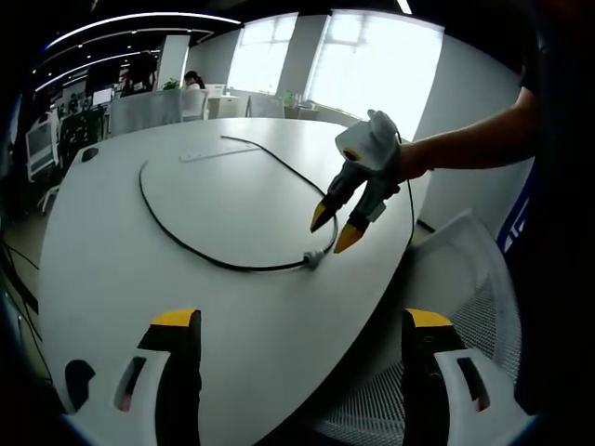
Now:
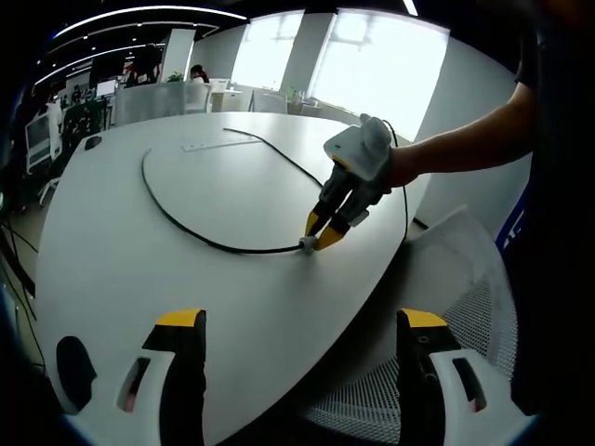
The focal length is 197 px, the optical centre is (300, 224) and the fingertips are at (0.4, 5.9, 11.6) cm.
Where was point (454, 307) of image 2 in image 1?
[458, 311]
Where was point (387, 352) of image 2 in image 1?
[393, 357]
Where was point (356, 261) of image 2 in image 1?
[362, 270]
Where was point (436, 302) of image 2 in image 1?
[440, 307]
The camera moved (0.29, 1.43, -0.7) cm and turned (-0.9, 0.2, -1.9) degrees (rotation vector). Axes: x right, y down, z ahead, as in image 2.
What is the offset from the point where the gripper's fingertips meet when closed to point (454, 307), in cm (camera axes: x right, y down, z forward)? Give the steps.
In image 1: (458, 311)
Lens distortion: too large to triangulate
Depth by eye ≈ 18.6 cm
Right of the camera ≈ 20.6 cm
Down from the camera ≈ 11.1 cm
From the fingertips = (right, down, depth) - fingertips = (20.6, 11.1, 18.6) - (0.4, 5.9, 11.6) = (20.2, 5.2, 7.0) cm
If I closed now, would that point be between the fingertips? no
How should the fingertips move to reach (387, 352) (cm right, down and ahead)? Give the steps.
In image 1: (393, 357)
Lens distortion: too large to triangulate
Depth by eye ≈ 19.0 cm
Right of the camera ≈ 10.8 cm
Down from the camera ≈ 16.0 cm
From the fingertips = (right, down, depth) - fingertips = (10.8, 16.0, 19.0) - (0.4, 5.9, 11.6) = (10.4, 10.1, 7.4) cm
If I closed now, would that point be between the fingertips? no
